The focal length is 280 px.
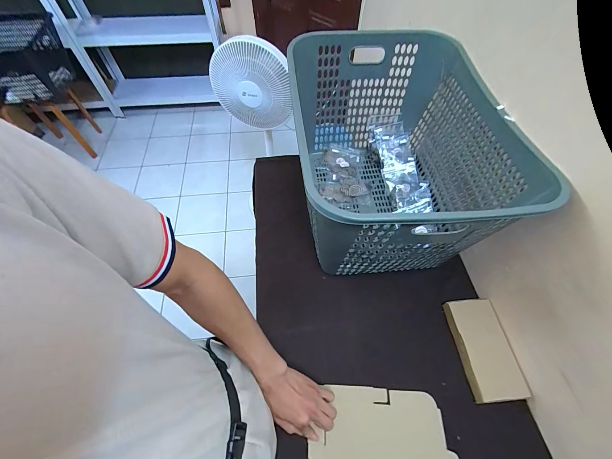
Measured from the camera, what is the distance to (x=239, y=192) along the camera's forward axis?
191.3 cm

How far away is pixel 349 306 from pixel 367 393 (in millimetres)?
182

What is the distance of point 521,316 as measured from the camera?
23.08 inches

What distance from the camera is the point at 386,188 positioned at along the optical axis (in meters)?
0.851

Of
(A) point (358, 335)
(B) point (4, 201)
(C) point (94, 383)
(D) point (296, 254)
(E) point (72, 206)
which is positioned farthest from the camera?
(D) point (296, 254)

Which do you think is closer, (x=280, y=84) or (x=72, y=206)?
(x=72, y=206)

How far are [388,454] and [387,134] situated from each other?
829 mm

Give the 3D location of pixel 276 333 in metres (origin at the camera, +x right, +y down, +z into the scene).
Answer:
(-0.066, 0.235, 0.619)

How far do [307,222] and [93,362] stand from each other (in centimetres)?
62.6

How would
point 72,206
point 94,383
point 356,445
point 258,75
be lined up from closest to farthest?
point 94,383
point 72,206
point 356,445
point 258,75

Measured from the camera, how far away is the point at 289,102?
1.080 metres

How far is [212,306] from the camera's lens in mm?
399

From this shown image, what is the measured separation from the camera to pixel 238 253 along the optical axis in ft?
5.516

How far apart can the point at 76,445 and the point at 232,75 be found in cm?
114.5

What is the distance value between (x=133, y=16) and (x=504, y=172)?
257.3 centimetres

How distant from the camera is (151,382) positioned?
0.760 feet

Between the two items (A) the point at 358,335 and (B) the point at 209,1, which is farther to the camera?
(B) the point at 209,1

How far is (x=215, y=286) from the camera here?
0.397 m

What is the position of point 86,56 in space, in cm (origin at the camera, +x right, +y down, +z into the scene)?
(-160.0, -126.1, 200.6)

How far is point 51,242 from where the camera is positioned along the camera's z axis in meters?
0.182

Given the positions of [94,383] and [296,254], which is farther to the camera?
[296,254]

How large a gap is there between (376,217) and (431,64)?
0.606 metres

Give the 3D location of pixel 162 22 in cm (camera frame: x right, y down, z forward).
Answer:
(-108.4, -155.9, 207.9)
